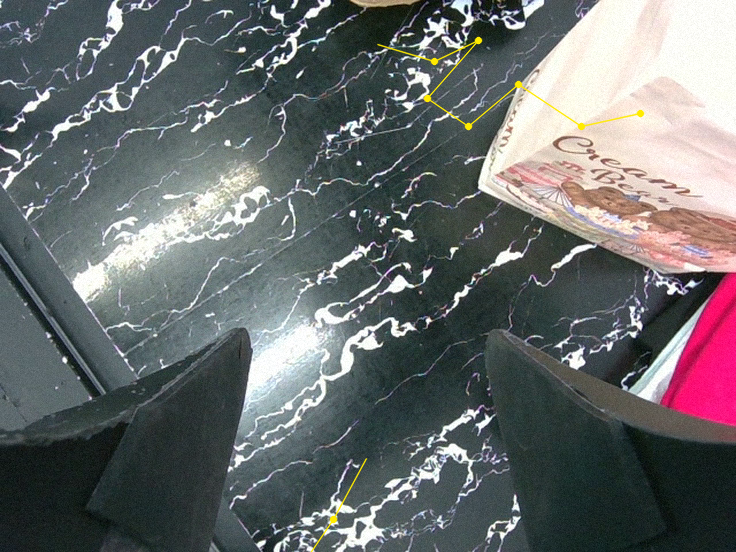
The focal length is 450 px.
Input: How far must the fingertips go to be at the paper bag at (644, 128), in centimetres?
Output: 17.4 centimeters
